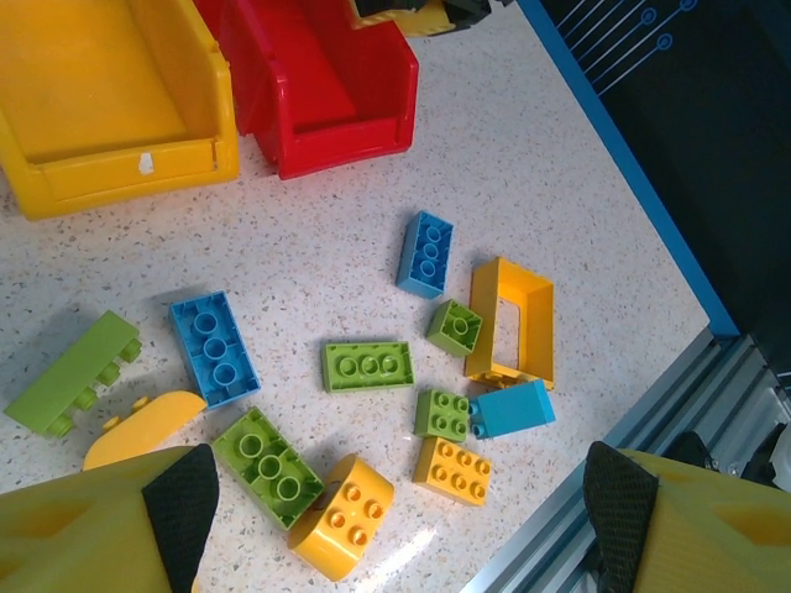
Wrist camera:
Considering the green square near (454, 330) and the blue lego near (213, 346), the object closer to the gripper's fingertips is the blue lego.
direction to move the blue lego near (213, 346) to reach the blue brick near (501, 413), left or right: right
from the camera's view, the blue lego near (213, 346) is, relative to the yellow brick near (449, 470), on the left.
